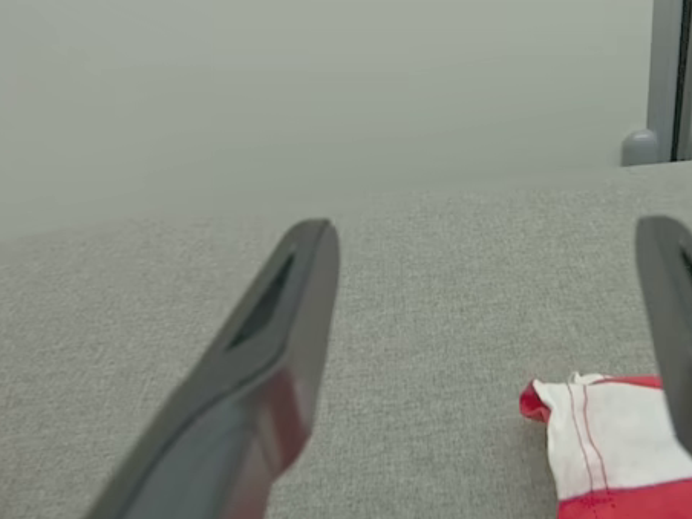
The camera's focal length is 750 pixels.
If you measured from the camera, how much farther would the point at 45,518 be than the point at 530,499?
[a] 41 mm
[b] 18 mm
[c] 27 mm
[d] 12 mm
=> [a] 41 mm
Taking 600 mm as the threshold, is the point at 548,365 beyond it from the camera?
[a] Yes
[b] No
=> [b] No
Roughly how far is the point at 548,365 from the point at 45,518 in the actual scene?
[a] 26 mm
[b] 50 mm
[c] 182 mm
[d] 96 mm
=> [c] 182 mm
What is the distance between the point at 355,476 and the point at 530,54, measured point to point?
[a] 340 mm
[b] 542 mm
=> [b] 542 mm
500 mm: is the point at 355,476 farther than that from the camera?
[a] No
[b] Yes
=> [a] No
